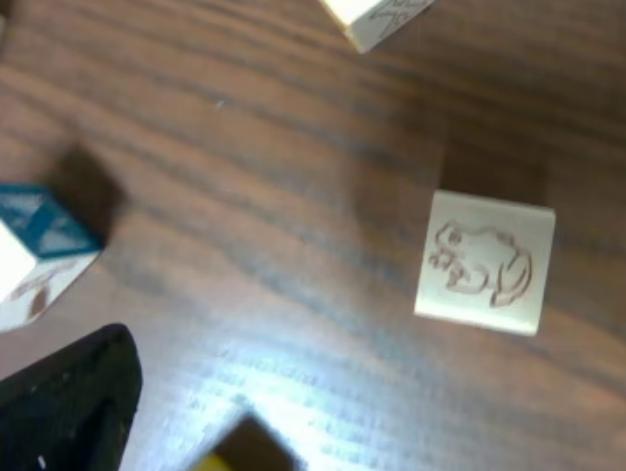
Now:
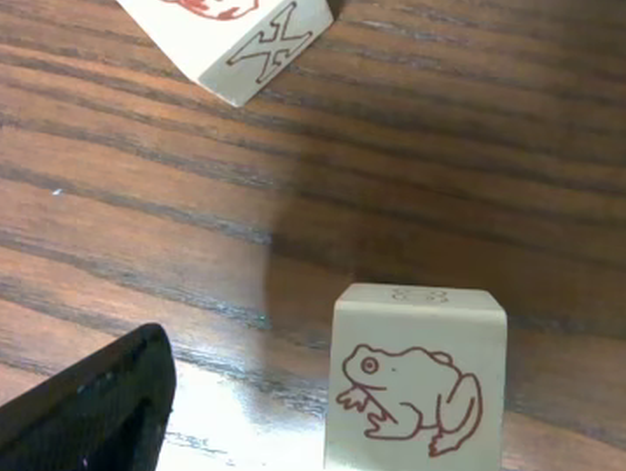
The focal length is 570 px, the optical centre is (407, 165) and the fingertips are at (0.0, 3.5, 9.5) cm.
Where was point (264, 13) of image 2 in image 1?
out of view
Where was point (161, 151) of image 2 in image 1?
[299, 81]
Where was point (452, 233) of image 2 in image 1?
[515, 165]
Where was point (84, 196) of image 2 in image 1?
[239, 109]
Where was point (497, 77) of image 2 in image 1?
[563, 52]
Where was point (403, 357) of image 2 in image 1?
[478, 236]
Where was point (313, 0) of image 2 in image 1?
out of view
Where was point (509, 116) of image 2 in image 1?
[569, 82]
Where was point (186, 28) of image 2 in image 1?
out of view
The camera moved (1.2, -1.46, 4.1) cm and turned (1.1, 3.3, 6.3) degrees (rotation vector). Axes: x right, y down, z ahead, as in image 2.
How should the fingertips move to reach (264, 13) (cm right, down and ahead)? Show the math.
Same point in image 1: out of view, so can't triangulate
Depth by eye ≈ 10.4 cm
Right of the camera = (x - centre x) · depth / focal length = (264 - 407) · 10.4 / 570 = -2.6 cm
Down from the camera = (y - centre y) · depth / focal length = (13 - 165) · 10.4 / 570 = -2.8 cm
Offset = (right, down, depth) - fingertips = (-2.6, -2.8, 10.4) - (0.0, 3.5, 9.5) = (-2.6, -6.3, 0.9) cm
Is that point where the fingertips would close? no
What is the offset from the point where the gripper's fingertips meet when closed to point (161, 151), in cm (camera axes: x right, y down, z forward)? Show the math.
Same point in image 1: (299, 81)
Lens distortion: small
Without the rotation = (299, 81) rotated by (-1.1, -3.3, -6.3) degrees = (257, 105)
Parallax in x = 257 - 161 = 96 px
Pixels from centre = 257 - 407 = -150 px
Depth = (focal length · move right - pixels from centre · move ahead) / parallax = (570 · 1.2 - (-150) · 4.1) / 96 = (684 - (-615)) / 96 = 1299 / 96 = 13.5 cm
Right of the camera = (x - centre x) · depth / focal length = (161 - 407) · 13.5 / 570 = -5.8 cm
Down from the camera = (y - centre y) · depth / focal length = (151 - 165) · 13.5 / 570 = -0.3 cm
Offset = (right, down, depth) - fingertips = (-5.8, -0.3, 13.5) - (0.0, 3.5, 9.5) = (-5.8, -3.8, 4.0) cm
Is that point where the fingertips would close? no
